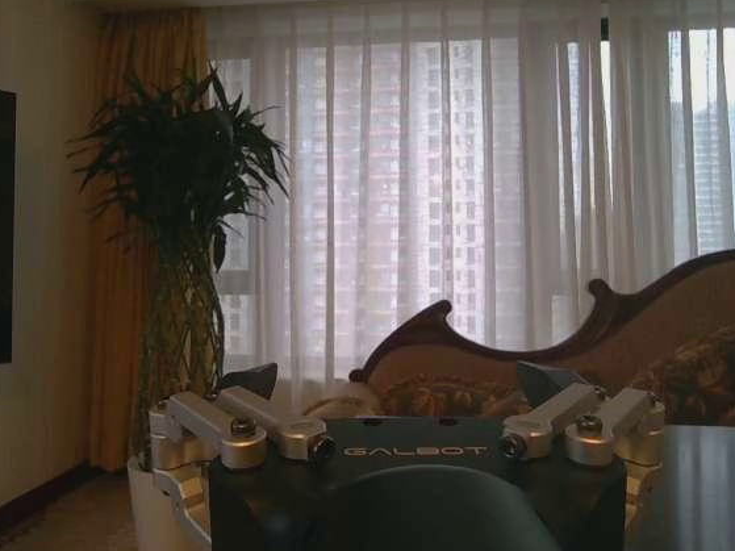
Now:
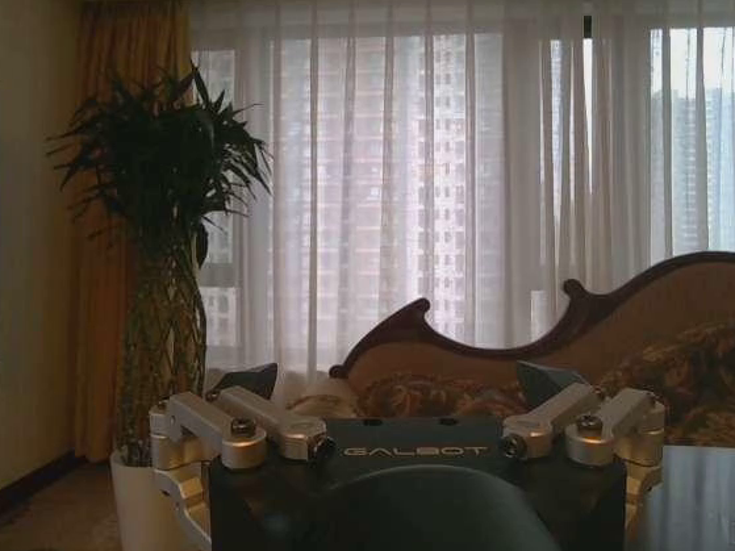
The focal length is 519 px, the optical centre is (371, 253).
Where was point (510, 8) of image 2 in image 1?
[526, 12]
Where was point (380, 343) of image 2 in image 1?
[401, 346]
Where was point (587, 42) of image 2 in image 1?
[604, 45]
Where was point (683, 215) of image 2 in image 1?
[707, 216]
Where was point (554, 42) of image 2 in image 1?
[570, 45]
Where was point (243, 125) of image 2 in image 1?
[261, 127]
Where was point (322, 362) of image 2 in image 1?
[341, 366]
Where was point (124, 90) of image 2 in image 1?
[143, 92]
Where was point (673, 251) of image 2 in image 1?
[699, 252]
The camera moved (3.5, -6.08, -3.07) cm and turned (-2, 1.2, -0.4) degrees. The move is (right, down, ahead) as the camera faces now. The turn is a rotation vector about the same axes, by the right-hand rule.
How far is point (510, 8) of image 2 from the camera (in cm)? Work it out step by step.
Match in image 1: (526, 12)
Lens distortion: small
Corrected for the turn = (526, 12) rotated by (2, -1.2, 0.4) degrees = (519, -8)
Shift in y = -8 - 8 = -16 px
Pixels from centre = -8 - 253 = -261 px
Depth = (focal length × move down - pixels from centre × move ahead) / shift = (519 × (-6.08) - (-261) × (-3.07)) / (-16) = (-3155.52 - 801.27) / (-16) = -3956.79 / (-16) = 247.3 cm
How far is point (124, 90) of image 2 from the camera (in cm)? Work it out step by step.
Match in image 1: (143, 92)
Lens distortion: small
Corrected for the turn = (143, 92) rotated by (2, -1.2, 0.4) degrees = (128, 69)
Shift in y = 69 - 90 = -21 px
Pixels from centre = 69 - 253 = -184 px
Depth = (focal length × move down - pixels from centre × move ahead) / shift = (519 × (-6.08) - (-184) × (-3.07)) / (-21) = (-3155.52 - 564.88) / (-21) = -3720.4 / (-21) = 177.2 cm
